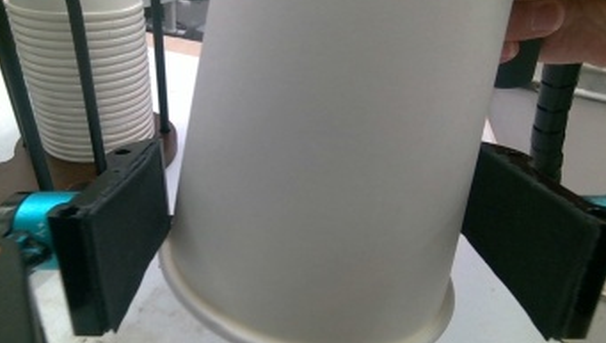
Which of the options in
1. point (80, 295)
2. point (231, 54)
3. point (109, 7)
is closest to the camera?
point (80, 295)

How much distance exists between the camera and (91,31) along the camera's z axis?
0.200m

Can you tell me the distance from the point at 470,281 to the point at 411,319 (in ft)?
0.446

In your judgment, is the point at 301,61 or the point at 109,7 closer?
the point at 301,61

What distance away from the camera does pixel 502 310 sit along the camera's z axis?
20.6 centimetres

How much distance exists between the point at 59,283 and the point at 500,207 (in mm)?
191

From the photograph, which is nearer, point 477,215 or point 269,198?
point 269,198

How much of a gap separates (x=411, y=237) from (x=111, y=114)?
20.6 centimetres

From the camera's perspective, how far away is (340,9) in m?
0.073

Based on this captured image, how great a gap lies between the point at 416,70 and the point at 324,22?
22mm

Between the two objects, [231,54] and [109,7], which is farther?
[109,7]

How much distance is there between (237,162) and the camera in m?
0.085

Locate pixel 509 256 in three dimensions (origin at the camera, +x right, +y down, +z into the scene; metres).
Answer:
(0.045, 0.019, 0.087)

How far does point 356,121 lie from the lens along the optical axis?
0.081 metres

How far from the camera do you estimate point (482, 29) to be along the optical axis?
8.5 centimetres

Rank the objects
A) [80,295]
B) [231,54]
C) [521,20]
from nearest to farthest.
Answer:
[80,295] → [231,54] → [521,20]

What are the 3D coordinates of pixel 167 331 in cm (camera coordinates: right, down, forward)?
(-6.0, 7.1, 16.9)

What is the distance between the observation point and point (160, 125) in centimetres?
28.2

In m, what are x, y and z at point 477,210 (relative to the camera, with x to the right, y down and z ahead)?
(0.043, 0.010, 0.099)

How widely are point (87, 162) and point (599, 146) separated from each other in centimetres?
238.2

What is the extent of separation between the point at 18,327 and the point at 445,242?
3.09 inches

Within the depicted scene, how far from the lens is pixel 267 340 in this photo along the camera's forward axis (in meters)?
0.095

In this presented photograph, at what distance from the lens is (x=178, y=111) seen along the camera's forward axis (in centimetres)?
34.2
